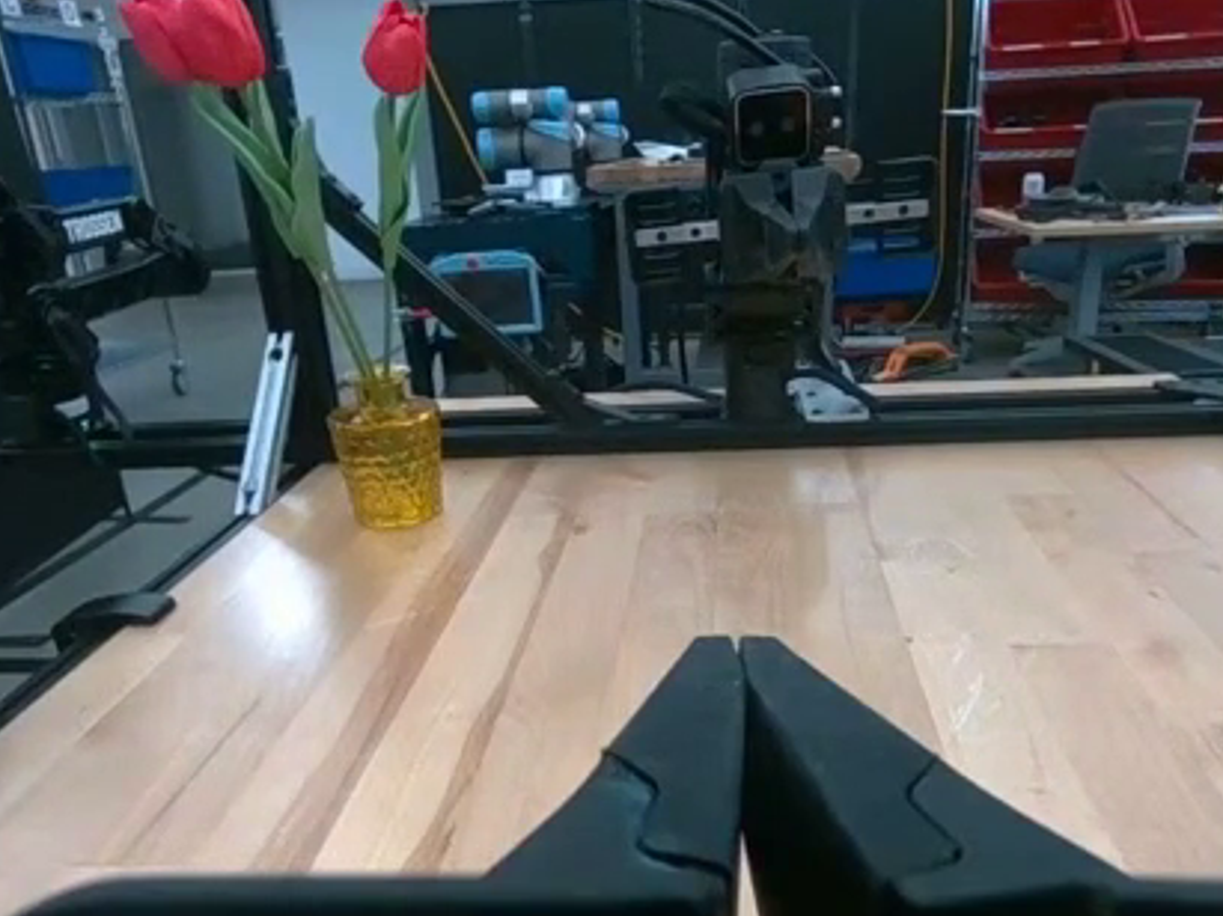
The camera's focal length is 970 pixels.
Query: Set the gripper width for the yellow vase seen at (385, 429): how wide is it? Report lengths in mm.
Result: ~66 millimetres
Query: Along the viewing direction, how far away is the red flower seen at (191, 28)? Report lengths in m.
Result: ~0.455 metres
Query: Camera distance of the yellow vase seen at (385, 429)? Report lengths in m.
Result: ~0.629 metres
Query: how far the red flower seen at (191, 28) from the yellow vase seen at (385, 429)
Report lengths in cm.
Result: ~25.3 centimetres
